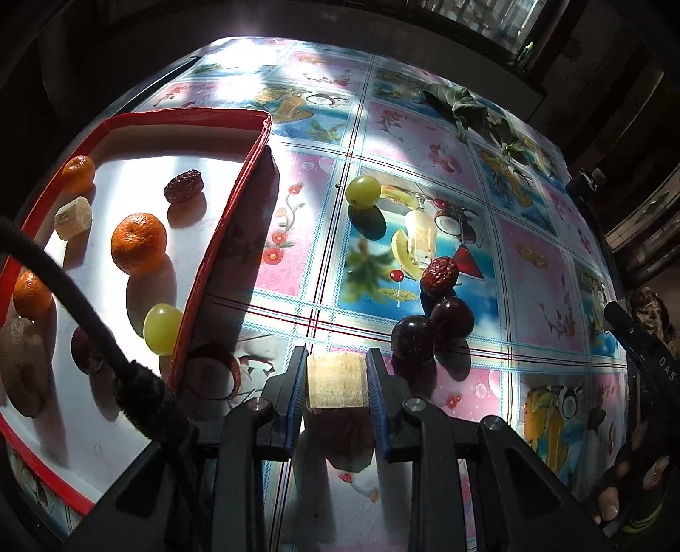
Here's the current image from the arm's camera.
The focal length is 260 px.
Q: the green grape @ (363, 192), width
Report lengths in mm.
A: Approximately 24 millimetres.
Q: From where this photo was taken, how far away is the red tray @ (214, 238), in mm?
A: Approximately 118 millimetres.
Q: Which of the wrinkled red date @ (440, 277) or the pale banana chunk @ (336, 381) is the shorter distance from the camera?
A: The pale banana chunk.
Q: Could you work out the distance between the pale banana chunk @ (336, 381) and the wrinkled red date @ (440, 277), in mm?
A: Approximately 90 millimetres.
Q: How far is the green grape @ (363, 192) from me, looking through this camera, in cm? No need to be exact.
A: Approximately 17 centimetres.
